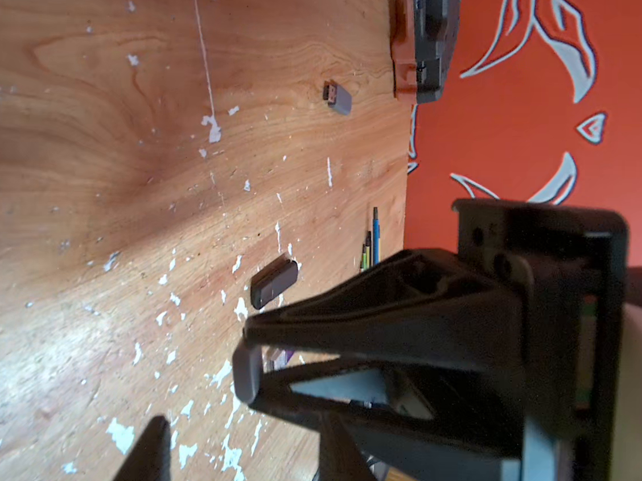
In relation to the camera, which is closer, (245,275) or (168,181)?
(168,181)

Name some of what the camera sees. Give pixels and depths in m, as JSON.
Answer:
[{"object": "grey USB drive", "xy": [338, 97], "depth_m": 0.331}]

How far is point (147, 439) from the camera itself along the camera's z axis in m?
0.080

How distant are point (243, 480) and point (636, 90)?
72.6 centimetres

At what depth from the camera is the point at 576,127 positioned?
0.686 m

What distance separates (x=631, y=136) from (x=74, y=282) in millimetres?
782

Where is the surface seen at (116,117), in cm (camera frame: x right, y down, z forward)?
(-7.8, -4.4, 13.2)

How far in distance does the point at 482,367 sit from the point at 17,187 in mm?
156

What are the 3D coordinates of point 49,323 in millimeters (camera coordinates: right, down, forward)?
(-93, 27, 118)

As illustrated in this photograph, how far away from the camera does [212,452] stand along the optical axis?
228 millimetres

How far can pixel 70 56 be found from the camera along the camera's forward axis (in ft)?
0.364

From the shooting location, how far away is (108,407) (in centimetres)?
14.8

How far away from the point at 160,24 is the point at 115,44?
2.6cm

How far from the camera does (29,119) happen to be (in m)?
0.102

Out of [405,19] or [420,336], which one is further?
[405,19]

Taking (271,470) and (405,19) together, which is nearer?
(271,470)

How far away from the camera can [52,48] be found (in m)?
0.105

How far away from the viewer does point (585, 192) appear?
0.710m
